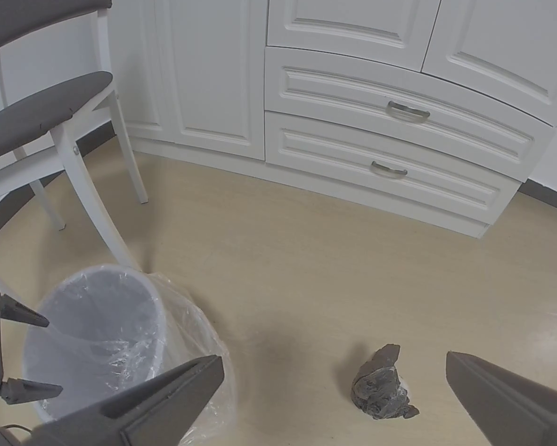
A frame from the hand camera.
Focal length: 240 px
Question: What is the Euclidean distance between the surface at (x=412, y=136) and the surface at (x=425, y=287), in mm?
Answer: 409 mm.

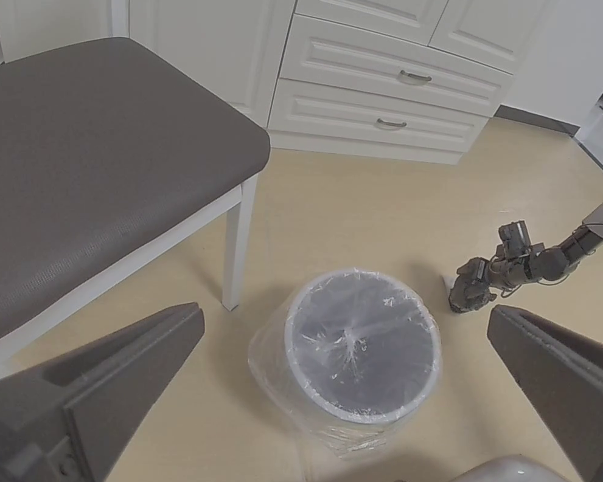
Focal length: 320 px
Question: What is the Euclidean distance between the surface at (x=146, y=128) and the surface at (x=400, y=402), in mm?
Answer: 456 mm.

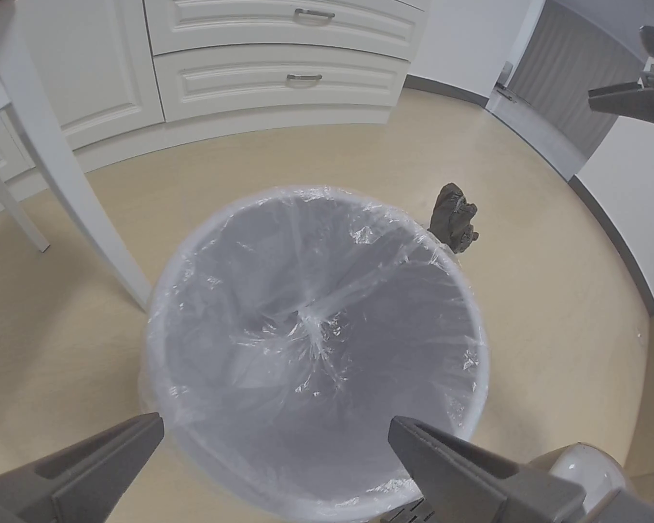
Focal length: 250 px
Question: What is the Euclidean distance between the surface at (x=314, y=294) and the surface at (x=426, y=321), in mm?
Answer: 112 mm.

